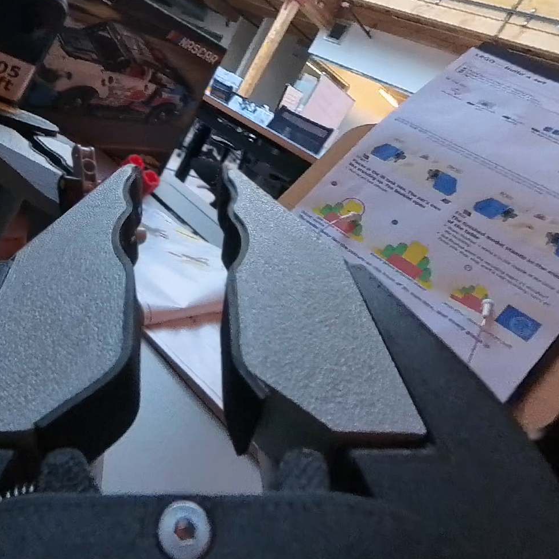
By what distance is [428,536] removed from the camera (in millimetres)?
59

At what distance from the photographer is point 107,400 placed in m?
0.07

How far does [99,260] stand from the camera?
0.293ft

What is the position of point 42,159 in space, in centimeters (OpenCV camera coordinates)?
(-11.3, -5.7, 19.7)

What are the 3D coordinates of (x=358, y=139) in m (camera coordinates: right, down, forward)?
(0.098, -0.187, 0.618)

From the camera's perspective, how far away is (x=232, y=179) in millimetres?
121

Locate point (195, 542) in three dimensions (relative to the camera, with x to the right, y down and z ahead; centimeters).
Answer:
(-1.0, 2.9, 5.6)

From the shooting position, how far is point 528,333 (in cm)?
51.3

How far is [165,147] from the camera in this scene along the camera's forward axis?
2.636 feet

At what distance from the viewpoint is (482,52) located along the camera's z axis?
70.2 cm

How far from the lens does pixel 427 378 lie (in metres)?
0.08

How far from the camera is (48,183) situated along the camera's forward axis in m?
0.19
